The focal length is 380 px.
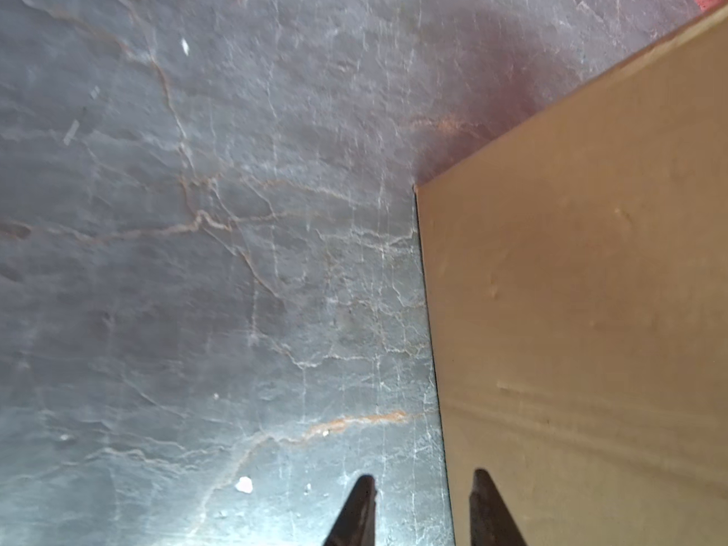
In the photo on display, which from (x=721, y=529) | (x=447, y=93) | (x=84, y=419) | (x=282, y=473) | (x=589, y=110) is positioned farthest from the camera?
(x=447, y=93)

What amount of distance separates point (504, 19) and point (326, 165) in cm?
18.7

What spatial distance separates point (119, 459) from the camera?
0.159 metres

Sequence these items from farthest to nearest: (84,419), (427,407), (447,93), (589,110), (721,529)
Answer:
(447,93) > (427,407) > (84,419) > (589,110) > (721,529)

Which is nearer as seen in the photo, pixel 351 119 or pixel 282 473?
pixel 282 473

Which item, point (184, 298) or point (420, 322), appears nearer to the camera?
point (184, 298)

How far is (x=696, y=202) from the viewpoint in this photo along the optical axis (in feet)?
0.290

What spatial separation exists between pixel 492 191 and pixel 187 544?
0.185 meters

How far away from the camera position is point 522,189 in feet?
0.478

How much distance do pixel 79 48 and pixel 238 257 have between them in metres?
0.095

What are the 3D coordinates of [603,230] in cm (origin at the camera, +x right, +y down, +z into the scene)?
(7.9, -1.3, 11.4)

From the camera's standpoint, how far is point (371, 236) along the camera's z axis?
20.9 cm

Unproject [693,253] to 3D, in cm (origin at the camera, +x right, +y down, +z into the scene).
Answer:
(9.0, -0.5, 9.0)

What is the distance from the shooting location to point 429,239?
0.210 metres

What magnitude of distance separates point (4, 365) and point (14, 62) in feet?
0.337

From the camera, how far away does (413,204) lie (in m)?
0.221

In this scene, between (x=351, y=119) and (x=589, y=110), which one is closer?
(x=589, y=110)

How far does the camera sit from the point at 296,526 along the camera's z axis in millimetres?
178

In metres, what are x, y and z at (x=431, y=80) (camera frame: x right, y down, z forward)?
(0.044, -0.114, 0.237)

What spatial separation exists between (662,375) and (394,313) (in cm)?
13.1

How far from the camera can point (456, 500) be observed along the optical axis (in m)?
0.200

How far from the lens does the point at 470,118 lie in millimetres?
246

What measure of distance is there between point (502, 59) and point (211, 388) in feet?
0.883
